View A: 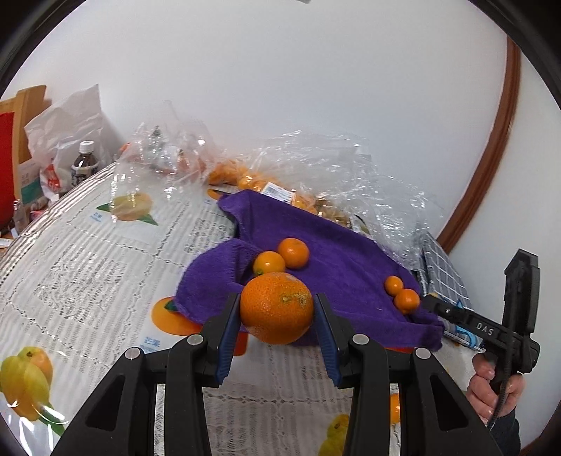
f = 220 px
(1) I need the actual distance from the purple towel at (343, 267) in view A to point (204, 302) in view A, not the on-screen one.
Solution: 236 millimeters
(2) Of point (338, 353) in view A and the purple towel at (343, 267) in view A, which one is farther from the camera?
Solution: The purple towel at (343, 267) in view A
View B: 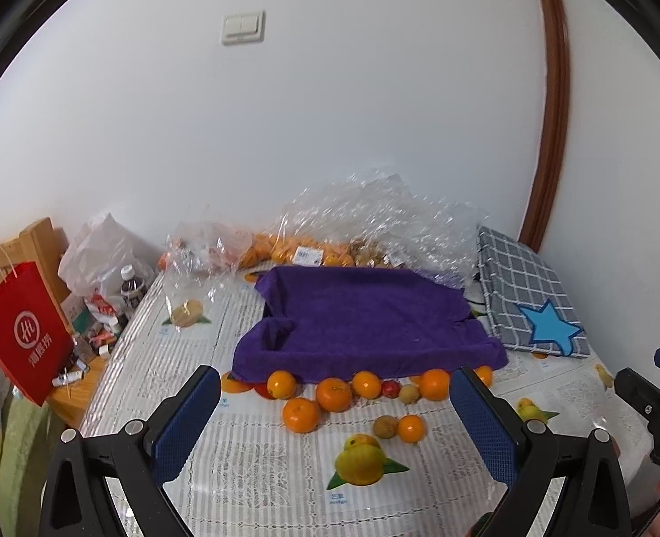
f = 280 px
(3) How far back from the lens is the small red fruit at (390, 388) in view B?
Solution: 304 millimeters
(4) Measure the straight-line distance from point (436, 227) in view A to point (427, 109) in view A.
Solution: 420 millimeters
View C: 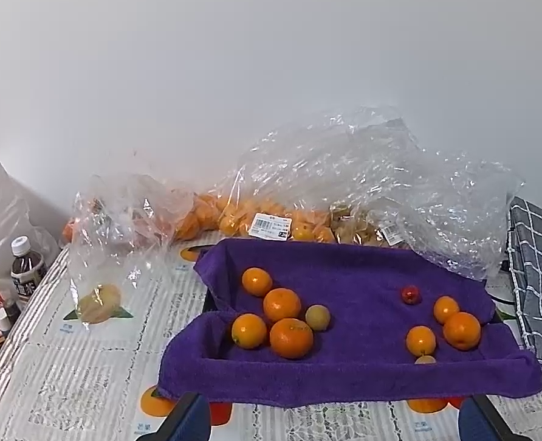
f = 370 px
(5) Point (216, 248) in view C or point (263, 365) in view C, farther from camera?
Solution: Point (216, 248) in view C
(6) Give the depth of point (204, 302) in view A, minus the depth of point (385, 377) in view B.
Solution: -170 millimeters
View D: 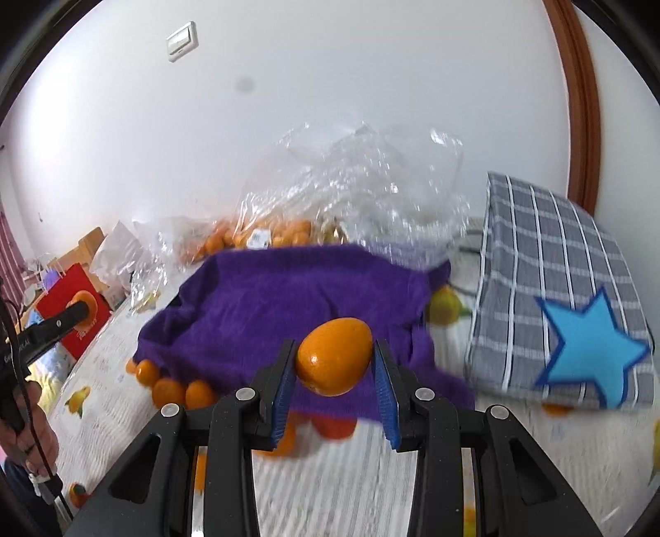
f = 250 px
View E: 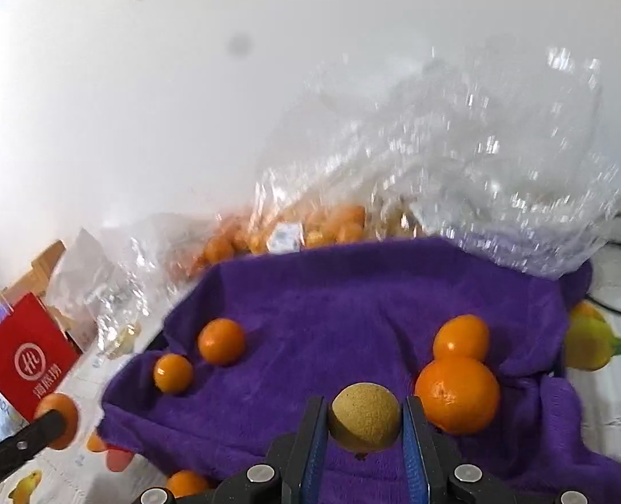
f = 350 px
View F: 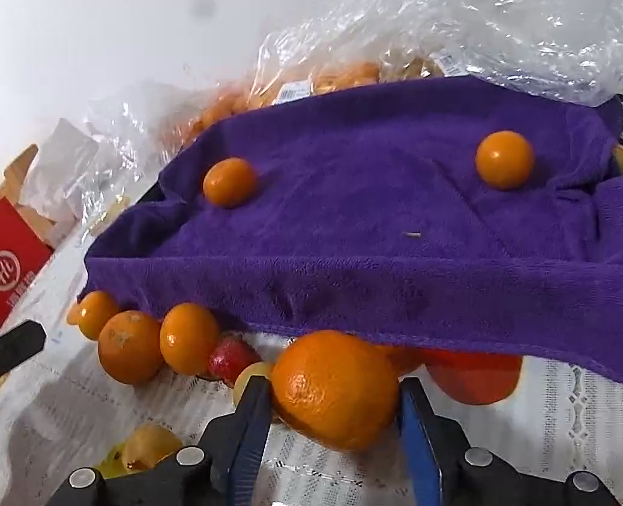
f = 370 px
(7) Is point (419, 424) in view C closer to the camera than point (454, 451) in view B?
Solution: No
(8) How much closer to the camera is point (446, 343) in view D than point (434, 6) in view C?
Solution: 272 millimeters
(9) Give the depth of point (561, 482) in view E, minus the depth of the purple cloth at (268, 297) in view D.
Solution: -250 millimeters
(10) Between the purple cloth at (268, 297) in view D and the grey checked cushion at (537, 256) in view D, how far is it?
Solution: 350 millimeters
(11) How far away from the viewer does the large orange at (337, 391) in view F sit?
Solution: 101 millimeters
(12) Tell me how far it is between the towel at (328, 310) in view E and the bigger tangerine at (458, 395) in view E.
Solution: 166 millimeters
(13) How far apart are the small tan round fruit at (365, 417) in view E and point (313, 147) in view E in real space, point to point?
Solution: 372 millimeters
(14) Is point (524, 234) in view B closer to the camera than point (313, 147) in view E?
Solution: No
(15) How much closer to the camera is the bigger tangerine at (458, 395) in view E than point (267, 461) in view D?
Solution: 23 millimeters
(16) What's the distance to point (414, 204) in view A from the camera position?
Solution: 343 millimeters
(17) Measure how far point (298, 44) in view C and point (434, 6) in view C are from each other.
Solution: 231 millimeters
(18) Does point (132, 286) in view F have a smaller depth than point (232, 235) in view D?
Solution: Yes
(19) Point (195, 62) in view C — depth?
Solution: 552 millimeters
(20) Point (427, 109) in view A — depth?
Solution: 403 millimeters
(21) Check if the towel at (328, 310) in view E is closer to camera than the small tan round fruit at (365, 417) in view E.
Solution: No
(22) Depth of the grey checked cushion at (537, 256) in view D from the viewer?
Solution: 236 millimeters
